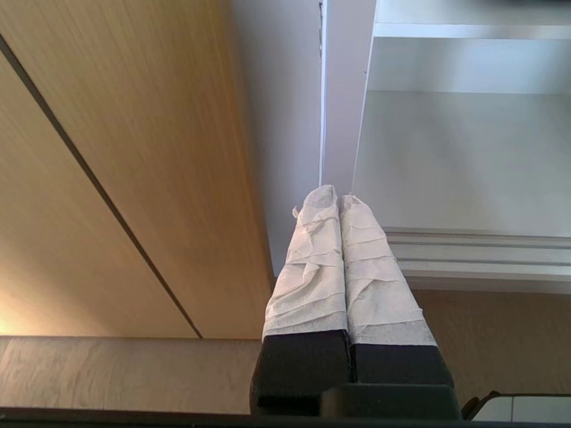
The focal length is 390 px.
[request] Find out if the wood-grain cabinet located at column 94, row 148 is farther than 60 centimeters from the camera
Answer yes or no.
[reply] no
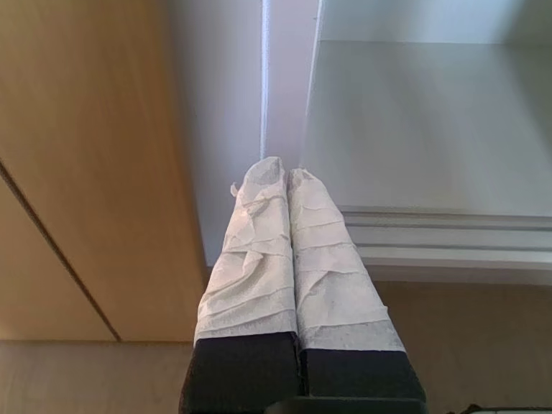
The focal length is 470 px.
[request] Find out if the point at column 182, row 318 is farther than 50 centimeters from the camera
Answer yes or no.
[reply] yes
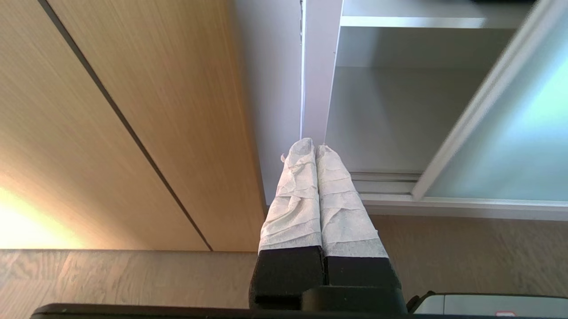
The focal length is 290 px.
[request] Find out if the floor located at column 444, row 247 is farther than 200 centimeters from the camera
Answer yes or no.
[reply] no
